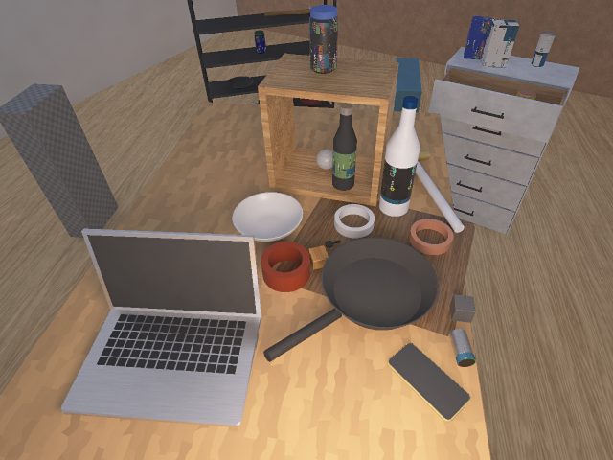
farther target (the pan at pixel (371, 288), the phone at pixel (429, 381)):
the pan
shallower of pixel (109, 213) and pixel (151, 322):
pixel (151, 322)
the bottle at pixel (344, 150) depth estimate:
1012 millimetres
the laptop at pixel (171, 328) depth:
812 millimetres
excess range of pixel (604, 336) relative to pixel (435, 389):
1042 millimetres
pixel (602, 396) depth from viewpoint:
1574 millimetres
